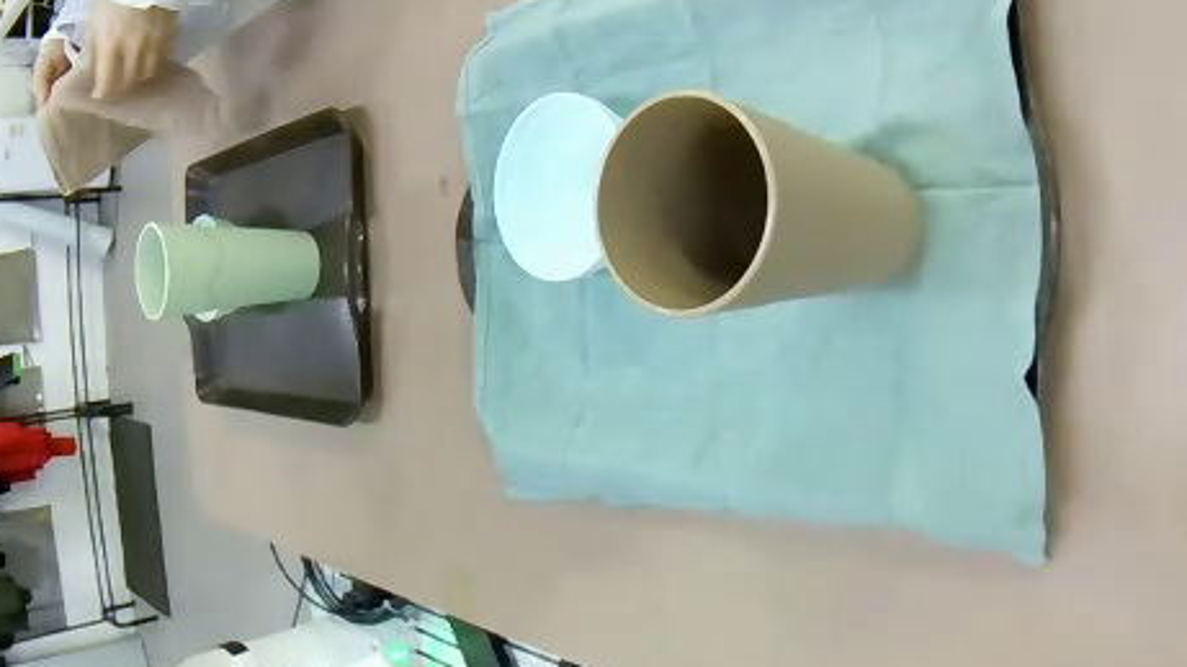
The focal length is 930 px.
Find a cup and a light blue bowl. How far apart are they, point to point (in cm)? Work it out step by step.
Cup: pixel (204, 269), depth: about 76.0 cm
Light blue bowl: pixel (549, 166), depth: about 54.4 cm
Difference across the image: about 29.3 cm
Depth difference = 76.0 - 54.4 = 21.6 cm
Total distance = sqrt(difference across the image^2 + depth difference^2) = sqrt(29.3^2 + 21.6^2) = 36.4 cm
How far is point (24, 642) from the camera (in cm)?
402.3
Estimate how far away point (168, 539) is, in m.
3.87
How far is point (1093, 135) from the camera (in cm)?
35.2
